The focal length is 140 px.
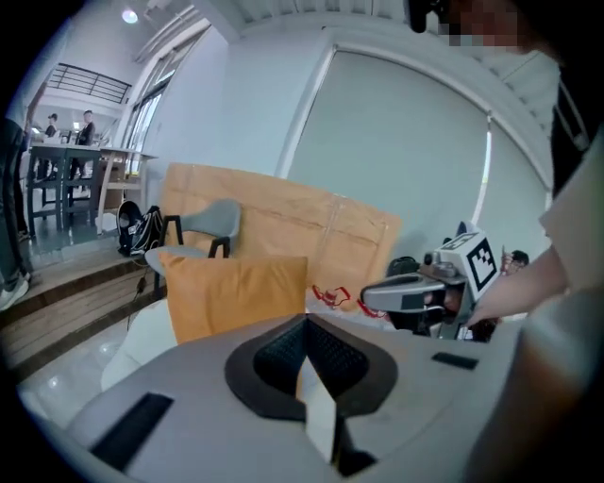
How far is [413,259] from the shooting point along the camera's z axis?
3.321ft

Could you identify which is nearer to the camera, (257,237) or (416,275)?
(416,275)

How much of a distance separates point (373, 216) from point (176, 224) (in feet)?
4.246

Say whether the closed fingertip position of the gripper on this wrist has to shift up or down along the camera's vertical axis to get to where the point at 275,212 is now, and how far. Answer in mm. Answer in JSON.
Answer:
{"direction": "up", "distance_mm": 237}

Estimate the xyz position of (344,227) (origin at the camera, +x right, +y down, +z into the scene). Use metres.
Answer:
(0.242, -0.080, 0.834)

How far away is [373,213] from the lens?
2.604ft

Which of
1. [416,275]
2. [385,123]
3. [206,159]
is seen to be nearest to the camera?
[416,275]

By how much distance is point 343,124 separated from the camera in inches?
35.51

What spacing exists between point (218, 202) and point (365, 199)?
1086 mm

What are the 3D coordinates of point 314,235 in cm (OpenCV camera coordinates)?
(6.2, -3.6, 87.3)

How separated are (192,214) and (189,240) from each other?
280 mm

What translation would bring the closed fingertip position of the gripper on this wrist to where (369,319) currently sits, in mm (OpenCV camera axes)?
(334, 361, 548)

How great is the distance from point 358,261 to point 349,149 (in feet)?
2.711

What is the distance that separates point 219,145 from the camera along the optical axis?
0.932 m

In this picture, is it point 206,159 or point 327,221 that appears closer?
point 327,221

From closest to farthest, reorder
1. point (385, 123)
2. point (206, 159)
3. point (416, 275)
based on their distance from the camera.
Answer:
point (416, 275), point (385, 123), point (206, 159)

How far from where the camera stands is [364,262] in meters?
0.844

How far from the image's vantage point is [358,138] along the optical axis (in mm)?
907

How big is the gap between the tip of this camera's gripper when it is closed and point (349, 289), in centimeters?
86.6

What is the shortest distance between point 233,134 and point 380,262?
142.8 centimetres

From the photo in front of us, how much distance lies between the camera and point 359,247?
837mm

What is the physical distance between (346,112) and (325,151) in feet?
1.293

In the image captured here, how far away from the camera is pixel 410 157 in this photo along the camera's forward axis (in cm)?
86.1

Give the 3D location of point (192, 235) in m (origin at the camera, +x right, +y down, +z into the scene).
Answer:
(-0.916, -0.048, 0.991)

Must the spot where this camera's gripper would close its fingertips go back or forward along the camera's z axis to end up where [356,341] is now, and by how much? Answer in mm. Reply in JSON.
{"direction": "back", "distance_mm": 43}

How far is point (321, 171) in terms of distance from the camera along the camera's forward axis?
1.004 metres

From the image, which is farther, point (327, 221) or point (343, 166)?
point (343, 166)
